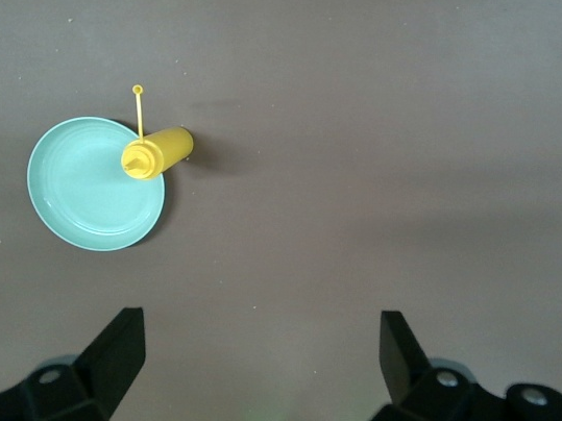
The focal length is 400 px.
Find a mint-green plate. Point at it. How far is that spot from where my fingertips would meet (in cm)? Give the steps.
Where the fingertips would meet: at (265, 319), depth ≈ 16.4 cm
Mint-green plate: at (100, 209), depth ≈ 59.7 cm
Forward = object depth − fingertip depth = 59.7 − 16.4 = 43.3 cm
Right of the fingertips ≈ -27.5 cm
Down from the fingertips ≈ -0.5 cm
Distance = √(forward² + right² + down²) = √(43.3² + (-27.5)² + (-0.5)²) = 51.3 cm
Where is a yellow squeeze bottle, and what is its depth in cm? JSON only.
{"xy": [151, 154], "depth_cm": 44.2}
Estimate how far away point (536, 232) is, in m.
0.59
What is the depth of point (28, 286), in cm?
63.5
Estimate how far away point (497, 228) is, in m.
0.59
